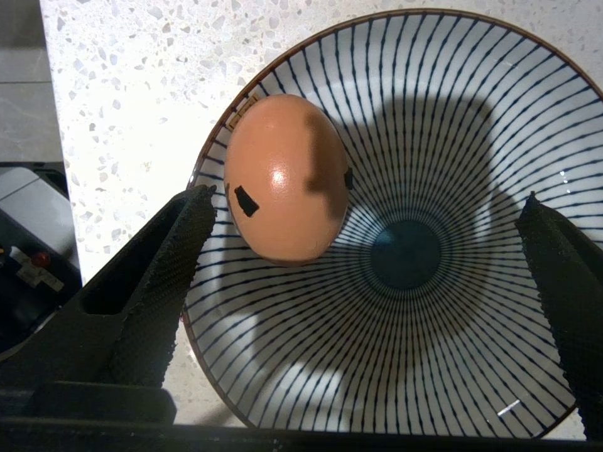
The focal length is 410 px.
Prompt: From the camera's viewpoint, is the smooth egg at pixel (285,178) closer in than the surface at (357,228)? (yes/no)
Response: Yes

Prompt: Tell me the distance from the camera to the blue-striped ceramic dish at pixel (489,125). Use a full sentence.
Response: The blue-striped ceramic dish at pixel (489,125) lies at roughly 15.2 cm from the camera.

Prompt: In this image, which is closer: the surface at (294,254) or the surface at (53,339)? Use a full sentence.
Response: Comparing how far the surface at (294,254) and the surface at (53,339) are from the camera, the nearer is the surface at (53,339).

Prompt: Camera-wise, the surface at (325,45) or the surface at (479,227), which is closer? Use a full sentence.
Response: Of the surface at (325,45) and the surface at (479,227), the one in front from the camera's view is the surface at (325,45).

